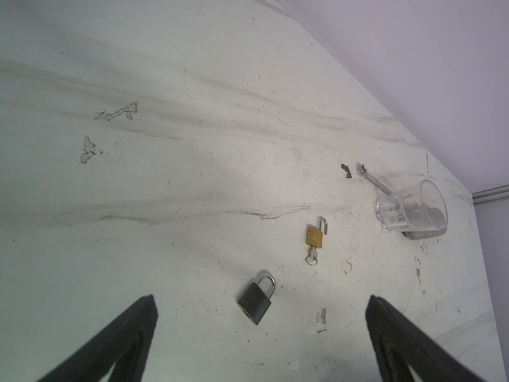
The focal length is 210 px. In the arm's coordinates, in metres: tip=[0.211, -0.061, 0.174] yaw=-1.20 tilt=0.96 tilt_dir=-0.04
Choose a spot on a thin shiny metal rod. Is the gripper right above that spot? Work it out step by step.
Thin shiny metal rod: at (373, 180)
Going straight down, the gripper lands at: (185, 295)
Error right in the image ≈ 0.357 m
Error up in the image ≈ 0.194 m
Image right, in the arm's axes = (cos(yaw), sin(yaw)) = (cos(-1.20), sin(-1.20)) = (0.362, -0.932)
Image up, in the arm's axes = (-sin(yaw), cos(yaw)) = (0.932, 0.362)
Move = error right * image right + error up * image up = 0.357 * (0.362, -0.932) + 0.194 * (0.932, 0.362) = (0.310, -0.262) m
New position = tip + move = (0.211, -0.061) + (0.310, -0.262) = (0.521, -0.323) m
Length of the move = sqrt(0.310^2 + (-0.262)^2) = 0.406 m
Lined up (within 0.02 m)? 0.406 >= 0.02, so no
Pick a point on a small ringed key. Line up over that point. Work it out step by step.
Small ringed key: at (311, 256)
Going straight down, the gripper lands at: (185, 295)
Error right in the image ≈ 0.172 m
Error up in the image ≈ 0.043 m
Image right, in the arm's axes = (cos(yaw), sin(yaw)) = (cos(-1.20), sin(-1.20)) = (0.362, -0.932)
Image up, in the arm's axes = (-sin(yaw), cos(yaw)) = (0.932, 0.362)
Move = error right * image right + error up * image up = 0.172 * (0.362, -0.932) + 0.043 * (0.932, 0.362) = (0.102, -0.145) m
New position = tip + move = (0.211, -0.061) + (0.102, -0.145) = (0.313, -0.206) m
Length of the move = sqrt(0.102^2 + (-0.145)^2) = 0.177 m
Lined up before moving (within 0.02 m)? 0.177 >= 0.02, so no
